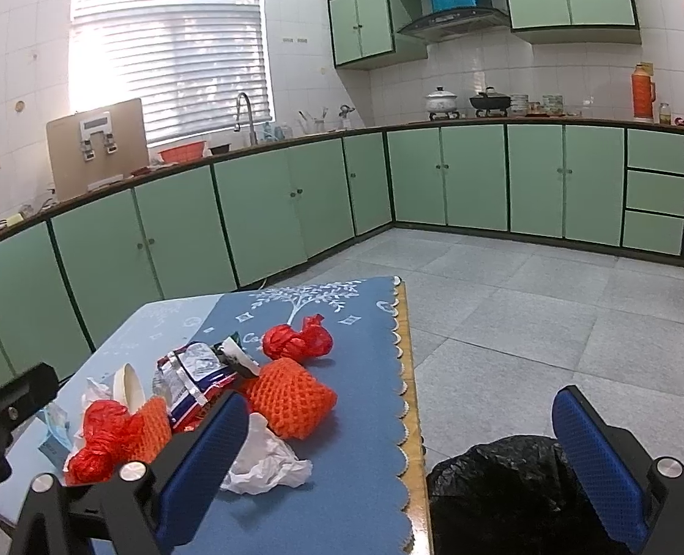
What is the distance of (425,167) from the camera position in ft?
8.259

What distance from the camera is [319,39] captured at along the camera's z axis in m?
2.697

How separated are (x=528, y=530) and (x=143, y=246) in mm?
1803

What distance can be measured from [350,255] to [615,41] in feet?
7.685

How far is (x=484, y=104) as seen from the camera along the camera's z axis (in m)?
2.200

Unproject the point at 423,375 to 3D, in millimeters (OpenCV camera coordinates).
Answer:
(265, 326, 1194)

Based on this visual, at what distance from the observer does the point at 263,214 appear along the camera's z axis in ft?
6.800

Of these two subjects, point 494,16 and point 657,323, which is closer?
point 657,323

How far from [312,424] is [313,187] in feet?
6.874

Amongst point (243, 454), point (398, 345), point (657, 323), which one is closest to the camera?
point (243, 454)

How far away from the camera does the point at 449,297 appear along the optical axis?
1.671 m

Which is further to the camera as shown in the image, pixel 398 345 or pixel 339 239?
pixel 339 239

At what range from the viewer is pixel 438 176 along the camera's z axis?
2.463 meters

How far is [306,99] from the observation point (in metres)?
2.746

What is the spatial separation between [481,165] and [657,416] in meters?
1.853

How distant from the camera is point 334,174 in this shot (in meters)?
2.399

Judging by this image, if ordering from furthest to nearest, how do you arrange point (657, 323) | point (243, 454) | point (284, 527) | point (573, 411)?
point (657, 323) → point (243, 454) → point (284, 527) → point (573, 411)

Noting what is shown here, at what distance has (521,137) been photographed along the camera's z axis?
1935 millimetres

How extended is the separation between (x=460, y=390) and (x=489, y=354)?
21.3 centimetres

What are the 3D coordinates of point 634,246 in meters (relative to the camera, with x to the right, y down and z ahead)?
(1.638, -0.186, 1.649)

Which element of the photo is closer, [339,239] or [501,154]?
[501,154]

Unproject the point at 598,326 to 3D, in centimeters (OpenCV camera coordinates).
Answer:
(98.7, 19.3, 120.4)

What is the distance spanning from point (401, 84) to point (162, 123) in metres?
2.020
